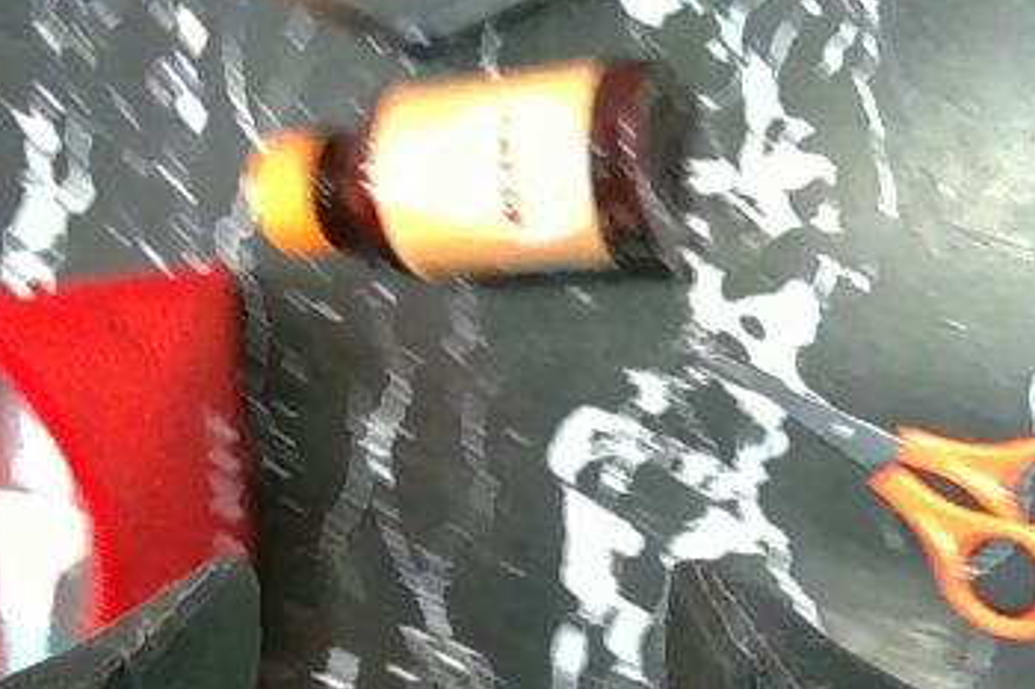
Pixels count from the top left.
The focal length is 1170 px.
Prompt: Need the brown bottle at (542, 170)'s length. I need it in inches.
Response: 4.0 inches

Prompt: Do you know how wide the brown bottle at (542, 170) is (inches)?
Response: 1.6 inches

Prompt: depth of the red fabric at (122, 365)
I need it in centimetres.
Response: 24.1 centimetres

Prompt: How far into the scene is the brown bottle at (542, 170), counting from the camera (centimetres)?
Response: 23.8 centimetres

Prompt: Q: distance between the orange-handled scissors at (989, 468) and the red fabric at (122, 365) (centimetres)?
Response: 18.4 centimetres

